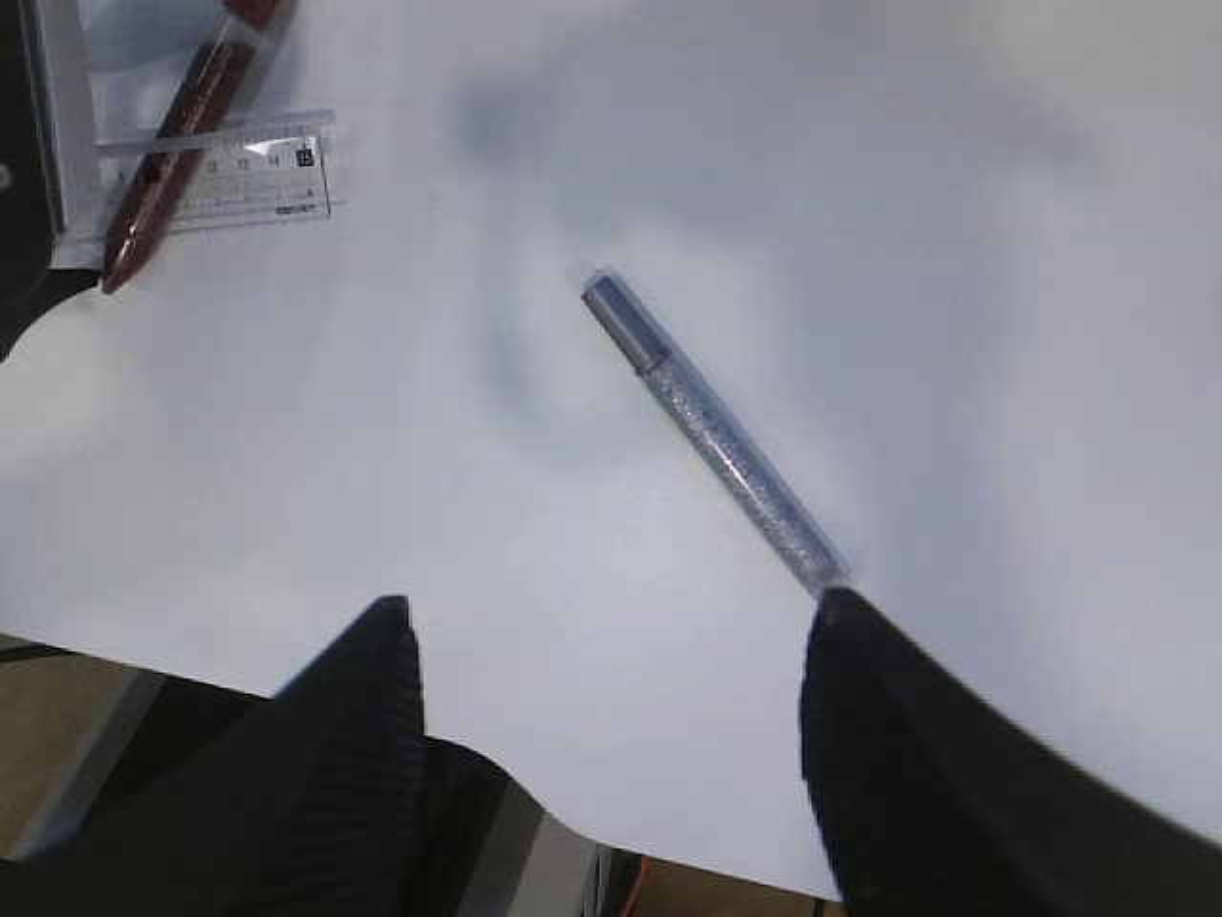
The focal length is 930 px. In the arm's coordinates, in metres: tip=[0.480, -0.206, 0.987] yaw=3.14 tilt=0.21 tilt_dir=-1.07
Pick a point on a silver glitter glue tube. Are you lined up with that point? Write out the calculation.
Silver glitter glue tube: pixel (676, 383)
Spot straight below the gripper: (652, 365)
Offset right in the image ≈ 0.008 m
Offset up in the image ≈ -0.006 m
Image right, in the arm's axes = (cos(yaw), sin(yaw)) = (cos(3.14), sin(3.14)) = (-1.000, 0.002)
Image up, in the arm's axes = (-sin(yaw), cos(yaw)) = (-0.002, -1.000)
Move = offset right · image right + offset up · image up = 0.008 · (-1.000, 0.002) + (-0.006) · (-0.002, -1.000) = (-0.008, 0.006) m
Target = tip + move = (0.480, -0.206) + (-0.008, 0.006) = (0.472, -0.200) m
Length of the move = √((-0.008)² + 0.006²) = 0.010 m
Lined up (within 0.02 m)? 0.010 < 0.02, so yes
